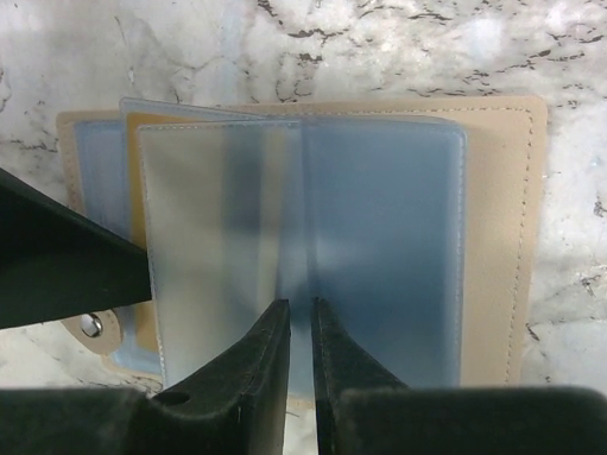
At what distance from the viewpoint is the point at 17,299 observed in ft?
0.476

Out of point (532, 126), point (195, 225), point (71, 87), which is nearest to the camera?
point (532, 126)

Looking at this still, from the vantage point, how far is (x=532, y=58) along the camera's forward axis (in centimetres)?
11.5

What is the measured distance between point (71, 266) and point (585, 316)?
152 millimetres

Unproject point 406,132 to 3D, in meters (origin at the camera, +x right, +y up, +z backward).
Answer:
(0.027, 0.025, -0.123)

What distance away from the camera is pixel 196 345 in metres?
0.161

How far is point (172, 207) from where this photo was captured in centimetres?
15.0

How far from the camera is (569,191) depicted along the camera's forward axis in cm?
11.9

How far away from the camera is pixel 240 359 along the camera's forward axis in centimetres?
9.4

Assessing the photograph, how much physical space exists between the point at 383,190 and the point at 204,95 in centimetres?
6.6

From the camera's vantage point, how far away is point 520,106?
118mm

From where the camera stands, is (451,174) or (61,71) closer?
(451,174)

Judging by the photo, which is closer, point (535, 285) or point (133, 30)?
point (535, 285)

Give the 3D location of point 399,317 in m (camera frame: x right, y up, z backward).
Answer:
(0.028, -0.026, -0.134)

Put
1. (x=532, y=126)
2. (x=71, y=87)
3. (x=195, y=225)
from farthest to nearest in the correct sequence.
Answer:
(x=71, y=87) → (x=195, y=225) → (x=532, y=126)

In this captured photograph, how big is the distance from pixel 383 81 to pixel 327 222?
42mm

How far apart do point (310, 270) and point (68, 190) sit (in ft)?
0.337

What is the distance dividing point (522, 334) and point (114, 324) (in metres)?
0.140

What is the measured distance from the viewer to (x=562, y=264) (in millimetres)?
123

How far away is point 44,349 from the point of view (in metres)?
0.211

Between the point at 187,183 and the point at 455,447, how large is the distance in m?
0.128

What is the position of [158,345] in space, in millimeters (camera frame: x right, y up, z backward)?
(-52, -43, -169)

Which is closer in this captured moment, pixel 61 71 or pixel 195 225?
pixel 195 225
